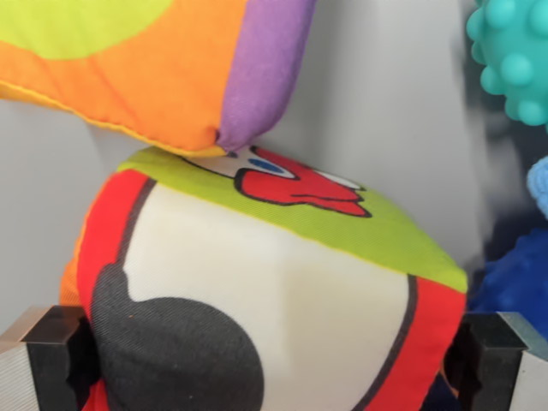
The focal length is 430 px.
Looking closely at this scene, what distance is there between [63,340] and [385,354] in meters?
0.067

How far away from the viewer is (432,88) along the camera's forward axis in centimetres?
15.0

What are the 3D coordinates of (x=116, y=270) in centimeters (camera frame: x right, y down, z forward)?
(-3.2, 1.2, 8.4)

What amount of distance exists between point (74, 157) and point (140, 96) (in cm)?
9.3

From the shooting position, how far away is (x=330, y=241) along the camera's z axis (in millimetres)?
88

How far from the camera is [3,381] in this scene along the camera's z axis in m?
0.091

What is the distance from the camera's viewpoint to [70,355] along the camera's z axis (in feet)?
0.303

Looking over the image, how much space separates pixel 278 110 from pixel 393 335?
51 mm

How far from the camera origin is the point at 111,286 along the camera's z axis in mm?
84

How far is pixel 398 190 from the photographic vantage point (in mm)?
160

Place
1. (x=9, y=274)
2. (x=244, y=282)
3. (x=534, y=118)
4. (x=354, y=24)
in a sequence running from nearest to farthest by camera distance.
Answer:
1. (x=244, y=282)
2. (x=534, y=118)
3. (x=354, y=24)
4. (x=9, y=274)

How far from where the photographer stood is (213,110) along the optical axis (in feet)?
0.262

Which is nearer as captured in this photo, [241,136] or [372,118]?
[241,136]

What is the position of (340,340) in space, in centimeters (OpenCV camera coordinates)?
(1.2, 2.7, 8.6)

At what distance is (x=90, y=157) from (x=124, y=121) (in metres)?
0.087

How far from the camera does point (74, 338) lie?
0.311 feet

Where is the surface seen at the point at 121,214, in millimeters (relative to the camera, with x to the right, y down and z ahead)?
(-31, 1, 84)

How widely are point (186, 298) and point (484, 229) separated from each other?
0.124m

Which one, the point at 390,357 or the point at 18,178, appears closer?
the point at 390,357

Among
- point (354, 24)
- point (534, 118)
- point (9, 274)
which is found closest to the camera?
point (534, 118)

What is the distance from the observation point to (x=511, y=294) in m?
0.125

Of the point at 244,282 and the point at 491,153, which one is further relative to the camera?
the point at 491,153

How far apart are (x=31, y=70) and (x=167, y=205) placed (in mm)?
34
